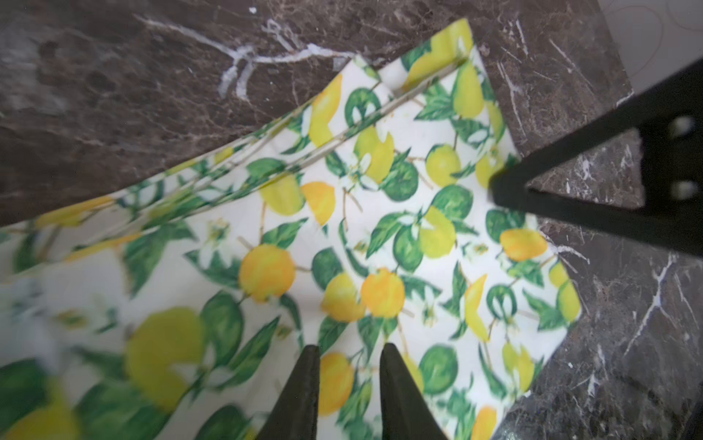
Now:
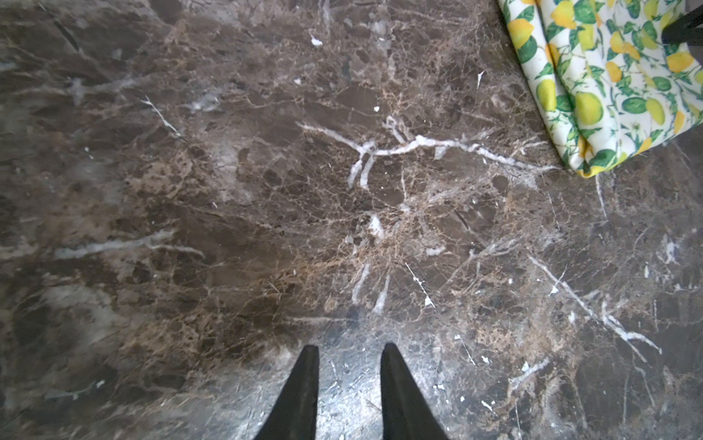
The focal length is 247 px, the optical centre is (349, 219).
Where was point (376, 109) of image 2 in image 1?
[252, 10]
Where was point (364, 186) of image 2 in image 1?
[242, 97]
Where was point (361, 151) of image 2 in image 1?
[235, 56]
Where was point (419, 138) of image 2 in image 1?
[311, 46]
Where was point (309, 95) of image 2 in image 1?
out of view
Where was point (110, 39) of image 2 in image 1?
out of view
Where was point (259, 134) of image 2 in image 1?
[74, 26]
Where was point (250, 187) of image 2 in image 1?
[62, 92]
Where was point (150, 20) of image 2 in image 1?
out of view
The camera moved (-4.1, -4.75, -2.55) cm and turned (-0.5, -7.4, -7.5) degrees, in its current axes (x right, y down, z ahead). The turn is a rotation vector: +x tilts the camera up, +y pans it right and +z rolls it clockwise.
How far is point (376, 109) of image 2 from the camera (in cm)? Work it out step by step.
In image 1: (252, 10)
Lens distortion: small, but non-square pixels can throw off triangulation
Depth by eye ≈ 17.2 cm
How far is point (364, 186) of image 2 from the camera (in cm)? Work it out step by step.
In image 1: (242, 97)
Lens distortion: small, but non-square pixels can throw off triangulation
Depth by eye ≈ 16.2 cm
